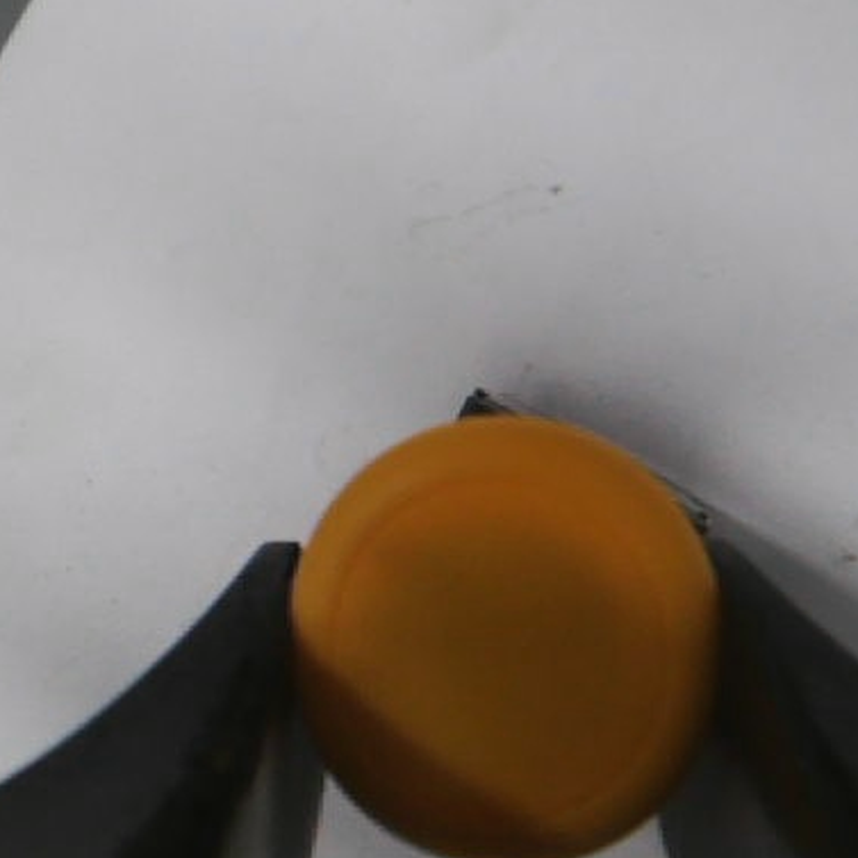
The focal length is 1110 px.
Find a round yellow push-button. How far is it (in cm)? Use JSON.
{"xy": [508, 592], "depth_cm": 10.0}
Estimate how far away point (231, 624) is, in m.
0.100
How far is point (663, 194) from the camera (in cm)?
17.4
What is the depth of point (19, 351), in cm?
18.5
